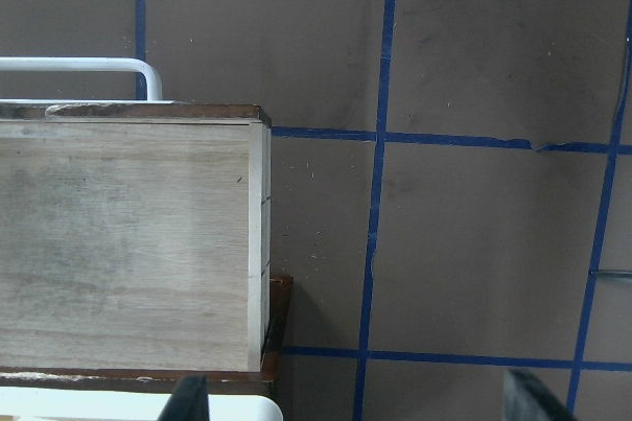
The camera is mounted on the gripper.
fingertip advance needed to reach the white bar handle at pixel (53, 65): 20 centimeters.
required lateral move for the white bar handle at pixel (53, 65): Left.
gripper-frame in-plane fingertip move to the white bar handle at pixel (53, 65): Left 20 centimeters / up 14 centimeters.
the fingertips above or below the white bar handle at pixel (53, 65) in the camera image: Below.
